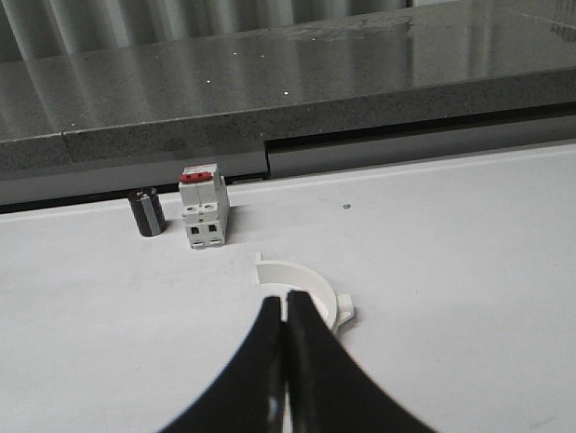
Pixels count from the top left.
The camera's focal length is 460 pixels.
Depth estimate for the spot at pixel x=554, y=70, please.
50.0 centimetres
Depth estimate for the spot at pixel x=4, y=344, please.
37.7 centimetres
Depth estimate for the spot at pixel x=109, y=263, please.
46.0 centimetres
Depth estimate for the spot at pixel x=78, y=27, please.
103.8 centimetres
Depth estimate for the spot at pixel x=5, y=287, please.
44.5 centimetres
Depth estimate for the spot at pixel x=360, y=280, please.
39.1 centimetres
